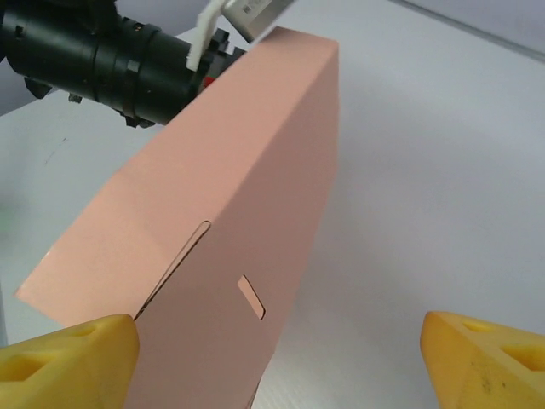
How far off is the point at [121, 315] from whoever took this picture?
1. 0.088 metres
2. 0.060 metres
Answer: 1
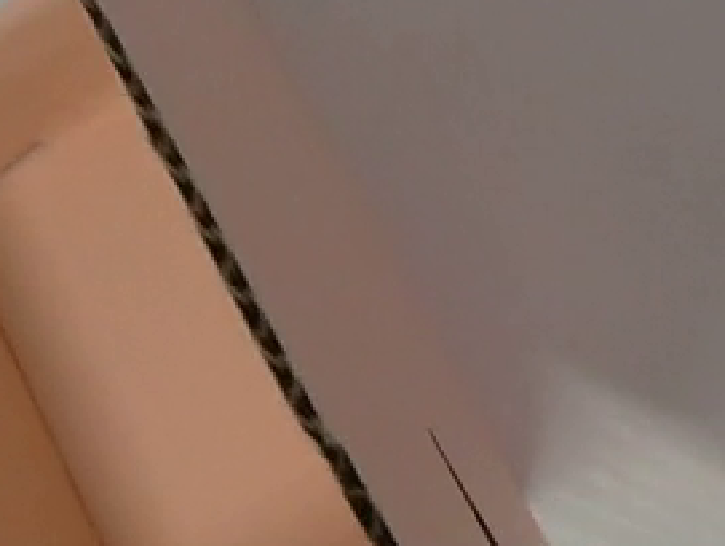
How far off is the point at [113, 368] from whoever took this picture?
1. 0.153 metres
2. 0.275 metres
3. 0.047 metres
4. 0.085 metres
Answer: 2
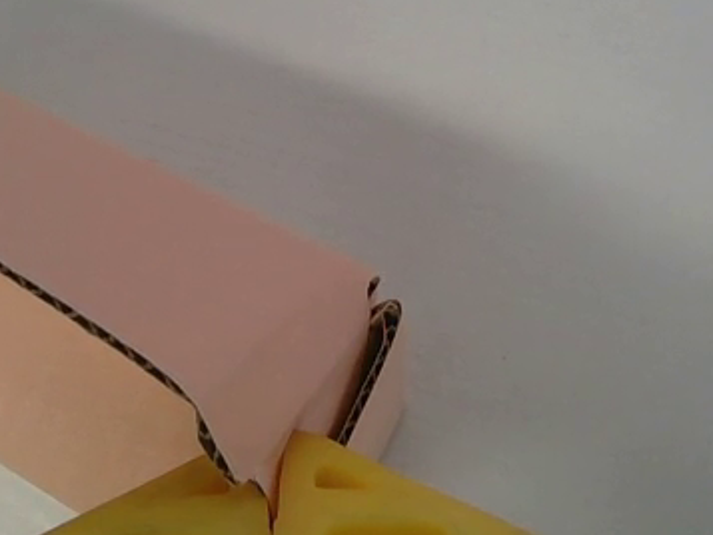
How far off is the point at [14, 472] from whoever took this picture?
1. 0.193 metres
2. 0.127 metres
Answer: 1
